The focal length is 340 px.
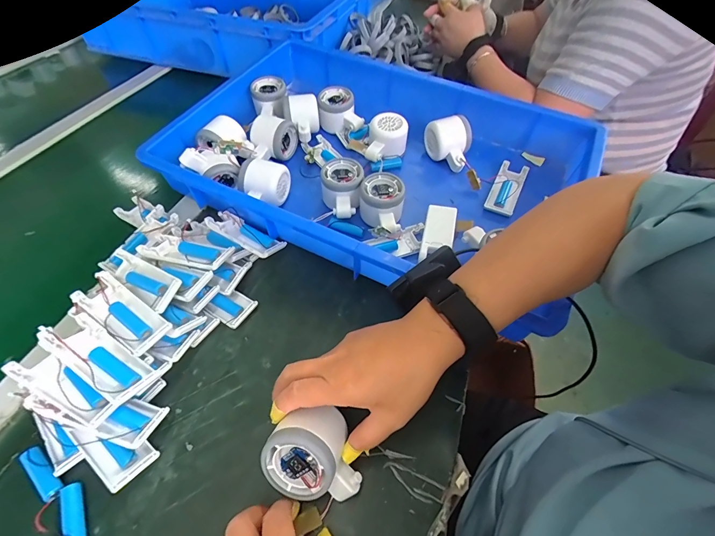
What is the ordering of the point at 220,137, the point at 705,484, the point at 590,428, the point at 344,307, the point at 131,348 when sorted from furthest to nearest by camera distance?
the point at 220,137 → the point at 344,307 → the point at 131,348 → the point at 590,428 → the point at 705,484

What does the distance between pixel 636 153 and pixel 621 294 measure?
614 millimetres

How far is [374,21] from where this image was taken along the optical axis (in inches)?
30.12

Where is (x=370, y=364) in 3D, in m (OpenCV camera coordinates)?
(0.010, 0.073, 0.257)

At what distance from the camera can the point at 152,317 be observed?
13.35 inches

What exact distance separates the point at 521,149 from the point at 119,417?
628 millimetres

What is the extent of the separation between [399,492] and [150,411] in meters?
0.236

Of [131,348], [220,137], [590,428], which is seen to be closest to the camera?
[590,428]

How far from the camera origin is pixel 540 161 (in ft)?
1.755

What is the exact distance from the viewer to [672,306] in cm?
22.3

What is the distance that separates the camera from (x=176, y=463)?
30.6cm

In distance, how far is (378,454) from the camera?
1.020ft

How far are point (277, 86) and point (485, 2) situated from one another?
443mm

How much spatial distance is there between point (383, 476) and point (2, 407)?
0.369 metres

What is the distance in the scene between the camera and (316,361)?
0.277 m

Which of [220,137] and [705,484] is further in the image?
[220,137]

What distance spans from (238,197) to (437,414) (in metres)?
0.331

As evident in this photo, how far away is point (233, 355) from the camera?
1.211 ft

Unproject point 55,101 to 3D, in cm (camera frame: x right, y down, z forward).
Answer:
(-78.7, -43.3, 88.6)

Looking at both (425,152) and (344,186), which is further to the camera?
(425,152)

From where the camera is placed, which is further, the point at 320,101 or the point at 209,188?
the point at 320,101

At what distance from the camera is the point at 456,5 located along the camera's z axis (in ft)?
2.225

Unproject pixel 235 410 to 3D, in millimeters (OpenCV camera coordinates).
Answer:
(-120, 140, 334)
